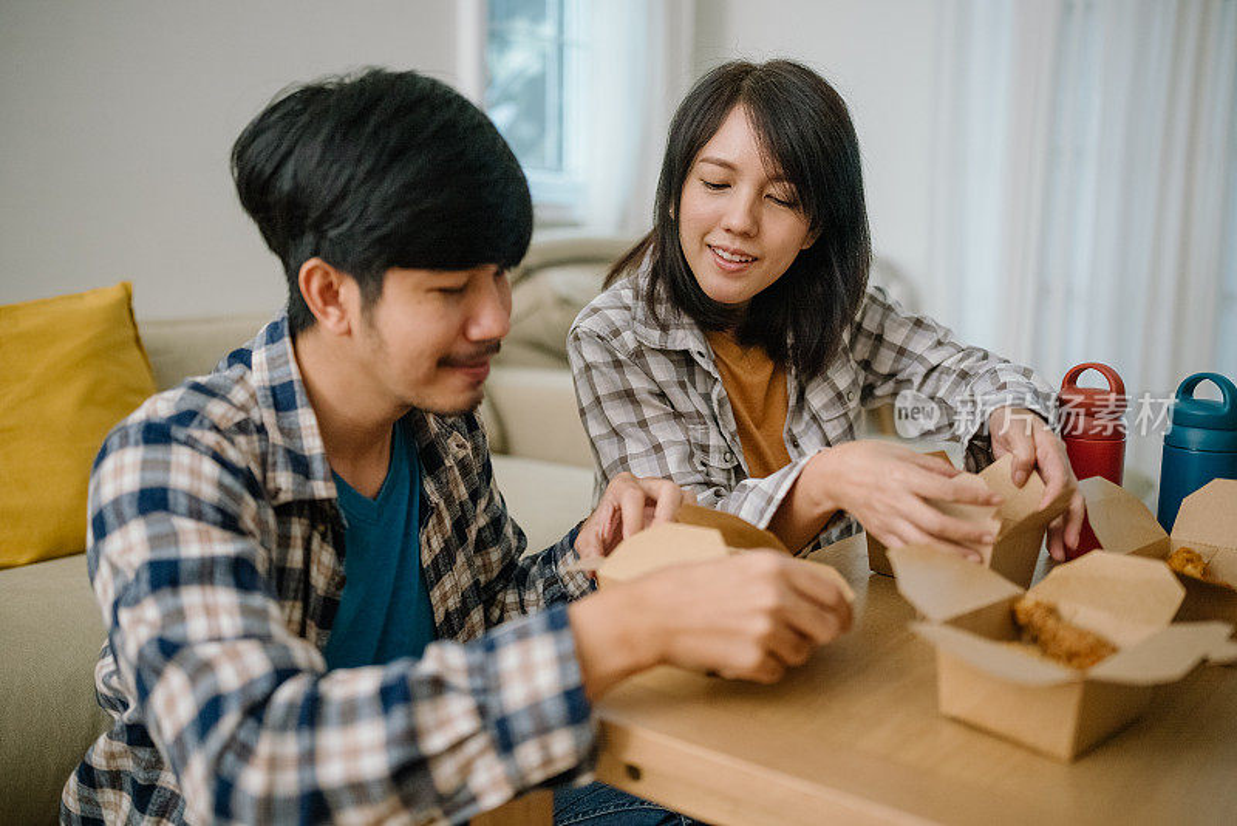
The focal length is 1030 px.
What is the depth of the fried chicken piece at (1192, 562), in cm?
95.0
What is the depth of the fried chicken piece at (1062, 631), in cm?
72.0
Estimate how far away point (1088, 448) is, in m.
1.44
